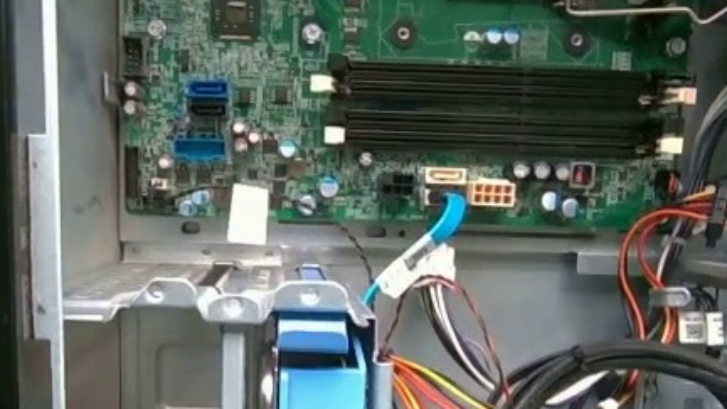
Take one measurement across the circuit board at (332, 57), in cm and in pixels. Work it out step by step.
Physical size ~ 24.5 cm
Edges: (123, 57), (685, 57)
Apparent size = 685 - 123 = 562 px
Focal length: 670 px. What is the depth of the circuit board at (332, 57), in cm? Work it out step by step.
Distance = focal length * physical size / apparent size = 670 * 24.5 / 562 = 29.2 cm
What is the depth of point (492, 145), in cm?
28.9
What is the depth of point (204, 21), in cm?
28.5
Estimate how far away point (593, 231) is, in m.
0.312
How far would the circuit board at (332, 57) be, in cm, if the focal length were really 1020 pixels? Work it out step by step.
Distance = focal length * physical size / apparent size = 1020 * 24.5 / 562 = 44.5 cm
